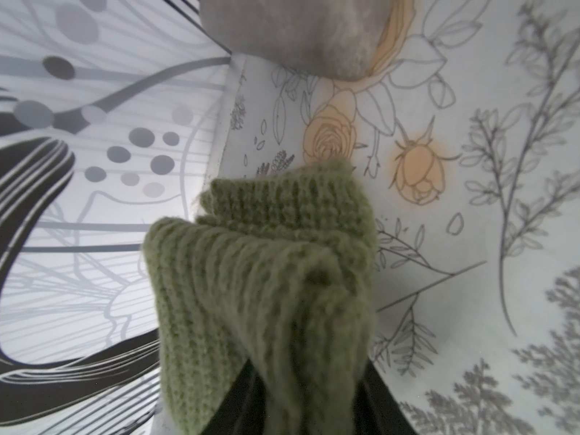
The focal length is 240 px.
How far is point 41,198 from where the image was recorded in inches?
5.62

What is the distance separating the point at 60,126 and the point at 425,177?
0.172 metres

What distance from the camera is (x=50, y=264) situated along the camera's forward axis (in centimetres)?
16.3

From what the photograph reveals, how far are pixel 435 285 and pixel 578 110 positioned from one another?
5.8 cm

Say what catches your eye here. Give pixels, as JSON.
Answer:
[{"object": "green scarf", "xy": [264, 270]}]

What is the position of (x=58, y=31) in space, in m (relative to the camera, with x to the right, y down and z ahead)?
(-0.101, -0.076, 0.115)

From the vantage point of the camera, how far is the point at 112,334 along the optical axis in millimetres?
223

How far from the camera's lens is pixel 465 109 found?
0.233 feet

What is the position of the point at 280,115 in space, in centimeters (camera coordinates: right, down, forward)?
(-0.4, -4.6, 11.9)

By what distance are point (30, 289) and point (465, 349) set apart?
23.5cm

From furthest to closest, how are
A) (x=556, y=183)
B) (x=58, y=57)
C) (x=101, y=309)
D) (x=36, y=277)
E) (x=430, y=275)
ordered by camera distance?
(x=101, y=309)
(x=36, y=277)
(x=58, y=57)
(x=430, y=275)
(x=556, y=183)

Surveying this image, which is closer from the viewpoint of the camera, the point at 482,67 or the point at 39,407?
the point at 482,67

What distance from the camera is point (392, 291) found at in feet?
0.305

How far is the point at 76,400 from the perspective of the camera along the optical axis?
0.776 feet

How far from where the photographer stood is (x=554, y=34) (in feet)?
0.187

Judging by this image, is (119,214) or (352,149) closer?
(352,149)

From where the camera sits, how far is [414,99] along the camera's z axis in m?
0.080
